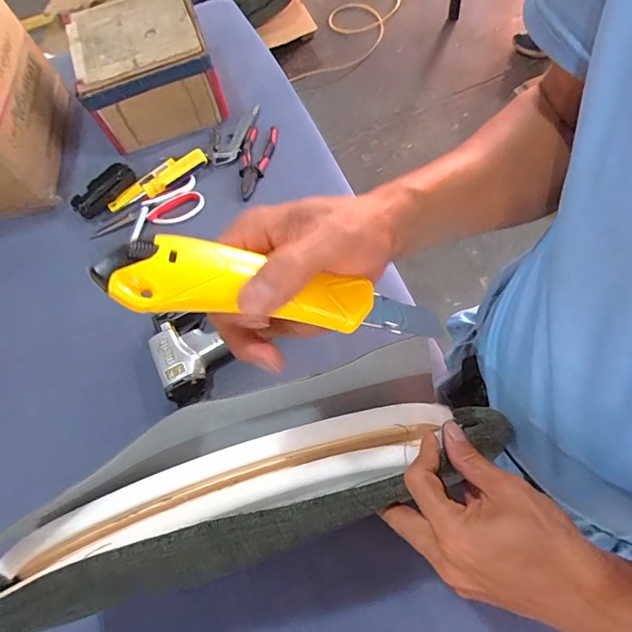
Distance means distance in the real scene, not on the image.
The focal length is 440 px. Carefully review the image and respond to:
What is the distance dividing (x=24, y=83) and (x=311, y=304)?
77.7 centimetres

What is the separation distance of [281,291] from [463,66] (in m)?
2.055

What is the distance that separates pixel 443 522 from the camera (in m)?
0.261

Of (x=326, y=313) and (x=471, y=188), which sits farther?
(x=471, y=188)

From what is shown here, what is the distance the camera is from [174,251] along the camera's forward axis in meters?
0.200

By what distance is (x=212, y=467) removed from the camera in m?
0.327

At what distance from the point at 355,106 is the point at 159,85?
1.292 metres

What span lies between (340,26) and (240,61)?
147.8cm

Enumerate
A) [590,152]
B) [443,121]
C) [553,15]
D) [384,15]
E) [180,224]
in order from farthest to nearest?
1. [384,15]
2. [443,121]
3. [180,224]
4. [553,15]
5. [590,152]

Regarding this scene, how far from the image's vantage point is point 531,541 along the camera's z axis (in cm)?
24.1

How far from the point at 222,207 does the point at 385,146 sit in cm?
124.1

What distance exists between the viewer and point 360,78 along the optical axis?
185.5 cm

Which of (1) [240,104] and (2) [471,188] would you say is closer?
(2) [471,188]

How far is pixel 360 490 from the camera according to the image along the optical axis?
298 millimetres

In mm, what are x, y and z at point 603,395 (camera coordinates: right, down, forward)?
(172, 48, 262)

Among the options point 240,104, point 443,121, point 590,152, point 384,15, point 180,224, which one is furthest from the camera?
point 384,15

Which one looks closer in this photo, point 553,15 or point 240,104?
point 553,15

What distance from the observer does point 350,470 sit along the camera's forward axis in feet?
1.037

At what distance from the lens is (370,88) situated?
1838 millimetres

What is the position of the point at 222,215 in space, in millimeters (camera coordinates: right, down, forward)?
(-150, -161, 699)

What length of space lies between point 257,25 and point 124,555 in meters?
2.059

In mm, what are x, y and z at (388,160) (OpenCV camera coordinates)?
(286, -614, 1725)

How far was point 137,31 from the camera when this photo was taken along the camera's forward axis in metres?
0.725
